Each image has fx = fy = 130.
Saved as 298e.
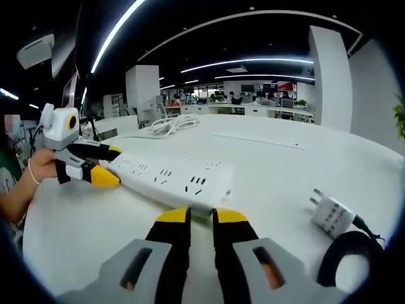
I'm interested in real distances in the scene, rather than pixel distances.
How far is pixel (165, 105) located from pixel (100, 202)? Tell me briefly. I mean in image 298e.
Estimated: 12.5 feet.

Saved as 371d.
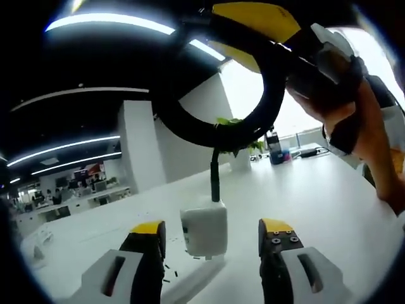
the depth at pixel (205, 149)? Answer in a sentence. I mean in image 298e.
That's 1.0 feet.

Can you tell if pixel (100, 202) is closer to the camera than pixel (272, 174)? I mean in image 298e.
yes

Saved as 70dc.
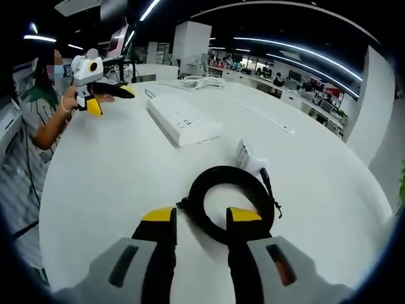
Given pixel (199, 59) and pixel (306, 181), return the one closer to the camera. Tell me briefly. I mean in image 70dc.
Going with pixel (306, 181).

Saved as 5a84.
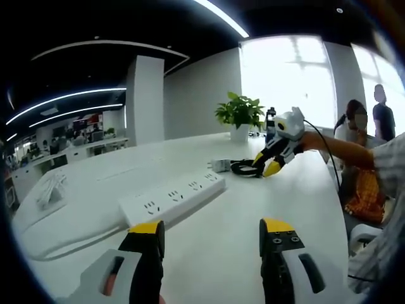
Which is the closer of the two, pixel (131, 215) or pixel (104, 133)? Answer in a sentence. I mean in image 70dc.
Pixel (131, 215) is the nearer one.

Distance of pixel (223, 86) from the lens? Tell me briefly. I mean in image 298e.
About 17.1 feet from the camera.

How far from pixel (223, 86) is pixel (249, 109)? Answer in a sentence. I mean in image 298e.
It comes to 12.2 feet.

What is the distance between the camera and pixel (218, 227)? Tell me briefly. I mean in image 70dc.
Maybe 0.4 feet.

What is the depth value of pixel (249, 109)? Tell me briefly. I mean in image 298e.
Roughly 7.0 feet from the viewpoint.

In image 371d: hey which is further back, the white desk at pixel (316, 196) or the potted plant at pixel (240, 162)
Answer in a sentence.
The more distant is the potted plant.

